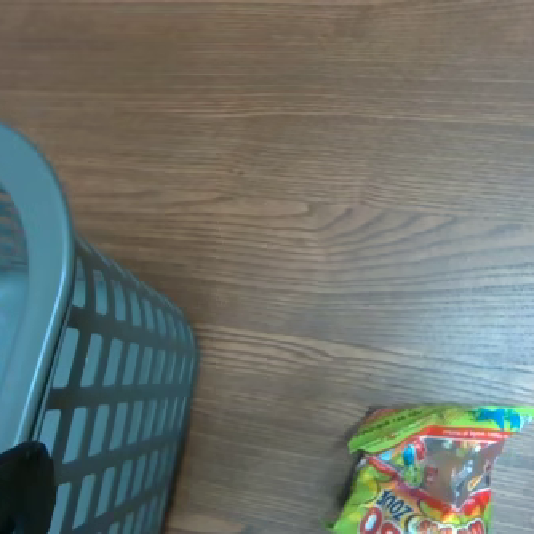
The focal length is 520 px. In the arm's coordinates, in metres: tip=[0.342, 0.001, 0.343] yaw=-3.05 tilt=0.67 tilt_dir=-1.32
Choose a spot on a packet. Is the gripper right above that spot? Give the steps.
Packet: at (416, 509)
Spot straight below the gripper: (370, 415)
Offset right in the picture ≈ 0.034 m
Offset up in the picture ≈ -0.066 m
Picture right, in the arm's axes = (cos(yaw), sin(yaw)) = (cos(-3.05), sin(-3.05)) = (-0.996, -0.091)
Picture up, in the arm's axes = (-sin(yaw), cos(yaw)) = (0.091, -0.996)
Move = offset right × picture right + offset up × picture up = 0.034 × (-0.996, -0.091) + (-0.066) × (0.091, -0.996) = (-0.040, 0.063) m
New position = tip + move = (0.342, 0.001) + (-0.040, 0.063) = (0.302, 0.064) m
Distance to move = √((-0.040)² + 0.063²) = 0.075 m
Lined up (within 0.02 m)? 0.075 ≥ 0.02, so no
